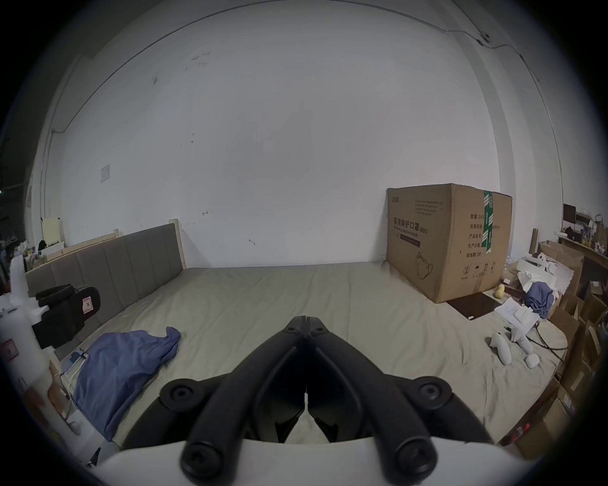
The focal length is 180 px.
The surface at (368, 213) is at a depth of 113.3 cm.
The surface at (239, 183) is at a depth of 109.6 cm.
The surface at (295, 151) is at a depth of 104.3 cm.
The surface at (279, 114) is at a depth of 97.8 cm.
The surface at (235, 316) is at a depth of 63.1 cm.
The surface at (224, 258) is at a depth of 121.1 cm.
